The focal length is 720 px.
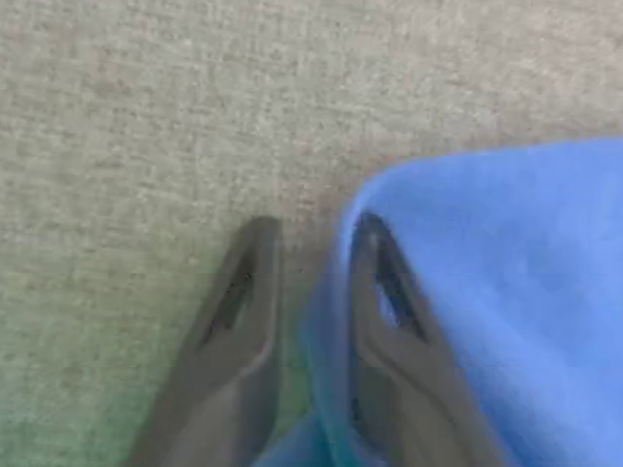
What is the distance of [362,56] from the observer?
4.97 inches

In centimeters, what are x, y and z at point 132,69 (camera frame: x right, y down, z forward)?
(-3.0, -2.7, 11.7)

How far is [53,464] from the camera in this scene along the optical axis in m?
0.110

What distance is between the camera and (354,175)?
0.124 metres

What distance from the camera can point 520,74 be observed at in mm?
133

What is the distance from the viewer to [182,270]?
11.6 centimetres

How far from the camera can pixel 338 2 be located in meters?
0.126

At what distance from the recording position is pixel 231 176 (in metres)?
0.120

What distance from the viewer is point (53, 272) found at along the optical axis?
0.368ft

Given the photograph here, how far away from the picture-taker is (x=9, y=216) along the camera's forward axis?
0.111 metres
